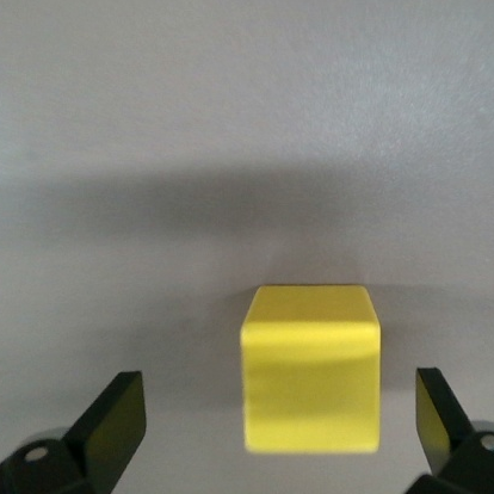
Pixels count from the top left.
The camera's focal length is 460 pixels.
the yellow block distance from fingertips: 2 cm
